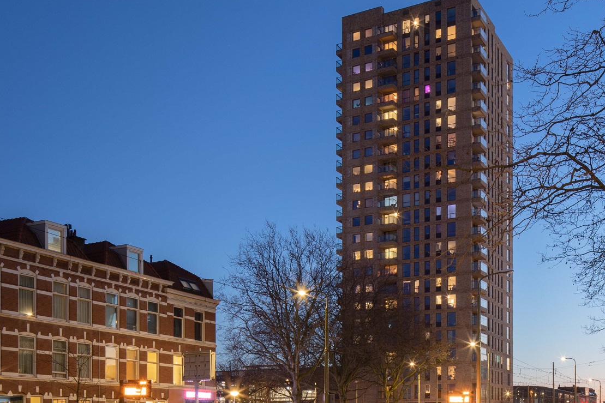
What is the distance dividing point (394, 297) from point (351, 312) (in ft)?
32.5

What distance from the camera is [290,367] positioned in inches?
2227

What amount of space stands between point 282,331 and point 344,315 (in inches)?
252

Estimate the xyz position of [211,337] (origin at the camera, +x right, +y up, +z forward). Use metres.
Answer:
(-6.41, -9.74, 64.03)

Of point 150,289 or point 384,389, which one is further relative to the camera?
point 384,389

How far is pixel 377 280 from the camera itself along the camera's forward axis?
67744mm

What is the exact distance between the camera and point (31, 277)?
4840 centimetres

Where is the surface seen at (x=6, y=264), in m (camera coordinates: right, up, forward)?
(-15.03, -3.21, 46.78)

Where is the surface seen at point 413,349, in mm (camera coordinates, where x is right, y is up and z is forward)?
(8605, -11471, 67437)

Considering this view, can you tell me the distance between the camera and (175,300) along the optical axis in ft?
196

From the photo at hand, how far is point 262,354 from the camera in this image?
57852 millimetres

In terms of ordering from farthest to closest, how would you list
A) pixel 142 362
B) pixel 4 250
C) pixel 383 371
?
pixel 383 371
pixel 142 362
pixel 4 250

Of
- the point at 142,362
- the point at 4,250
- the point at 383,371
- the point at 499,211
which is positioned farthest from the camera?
the point at 383,371

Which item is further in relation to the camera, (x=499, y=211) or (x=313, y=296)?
(x=313, y=296)

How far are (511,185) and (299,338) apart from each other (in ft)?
129

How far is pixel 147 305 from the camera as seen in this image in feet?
187

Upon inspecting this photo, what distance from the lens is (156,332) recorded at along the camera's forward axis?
57.5 metres

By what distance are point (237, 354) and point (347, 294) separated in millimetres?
11134

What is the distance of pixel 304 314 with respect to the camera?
60024 mm

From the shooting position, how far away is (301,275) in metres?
59.3

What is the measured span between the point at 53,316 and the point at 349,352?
67.6ft

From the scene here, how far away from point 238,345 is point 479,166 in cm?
4992

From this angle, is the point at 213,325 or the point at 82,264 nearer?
the point at 82,264
